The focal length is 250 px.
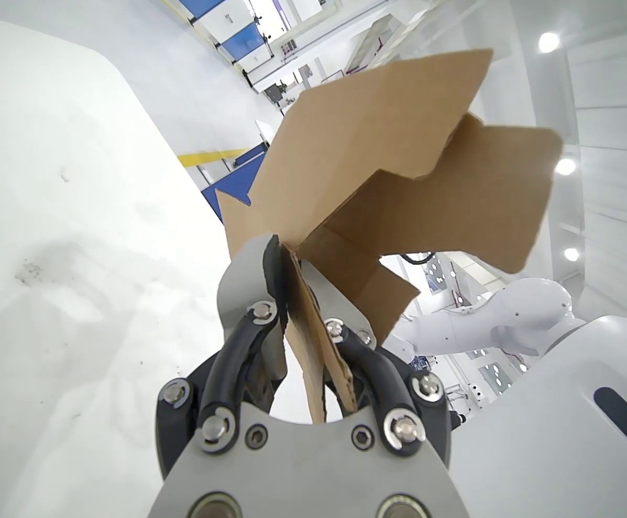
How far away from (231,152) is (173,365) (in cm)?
323.2

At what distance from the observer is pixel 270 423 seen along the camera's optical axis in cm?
5.9

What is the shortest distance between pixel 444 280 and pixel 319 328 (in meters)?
7.522

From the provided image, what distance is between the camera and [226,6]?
12.269 feet

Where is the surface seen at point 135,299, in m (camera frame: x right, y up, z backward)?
(-0.224, -0.050, -0.304)

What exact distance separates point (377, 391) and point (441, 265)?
7541 mm

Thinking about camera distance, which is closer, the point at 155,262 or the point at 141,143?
the point at 155,262

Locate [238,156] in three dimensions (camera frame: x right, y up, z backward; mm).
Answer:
(-992, 1347, -3274)

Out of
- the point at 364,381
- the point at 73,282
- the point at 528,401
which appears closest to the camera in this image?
the point at 364,381

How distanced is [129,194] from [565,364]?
0.648 metres

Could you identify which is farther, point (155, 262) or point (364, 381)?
point (155, 262)

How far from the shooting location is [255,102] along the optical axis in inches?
222.70

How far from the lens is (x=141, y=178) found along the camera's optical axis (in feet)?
1.340

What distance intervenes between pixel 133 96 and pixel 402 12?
22.020 feet

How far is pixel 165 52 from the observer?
8.245 ft

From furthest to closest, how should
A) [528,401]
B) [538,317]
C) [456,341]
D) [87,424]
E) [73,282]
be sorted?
[456,341], [538,317], [528,401], [73,282], [87,424]

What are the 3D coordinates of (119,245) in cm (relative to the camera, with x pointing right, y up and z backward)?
(-25.5, 1.8, -31.6)

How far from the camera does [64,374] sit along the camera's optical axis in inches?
7.92

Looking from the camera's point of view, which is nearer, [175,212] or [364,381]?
[364,381]

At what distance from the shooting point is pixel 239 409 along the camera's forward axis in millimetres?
62

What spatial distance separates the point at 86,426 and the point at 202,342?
184 millimetres

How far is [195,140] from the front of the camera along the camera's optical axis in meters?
2.326

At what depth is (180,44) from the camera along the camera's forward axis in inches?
118.42
